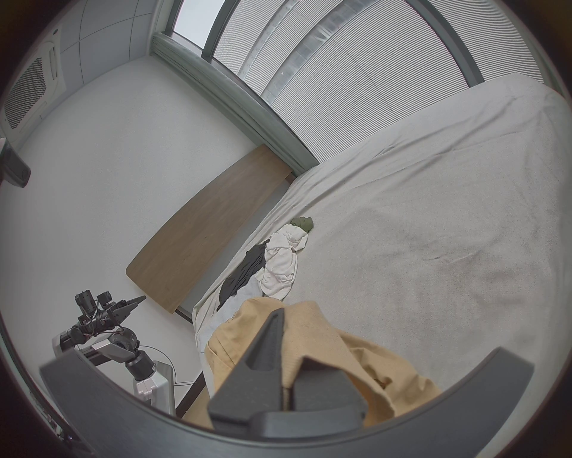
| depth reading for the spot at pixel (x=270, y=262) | 19.1 inches |
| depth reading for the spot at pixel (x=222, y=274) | 34.0 inches |
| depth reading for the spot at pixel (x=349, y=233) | 14.3 inches |
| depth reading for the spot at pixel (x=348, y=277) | 10.9 inches |
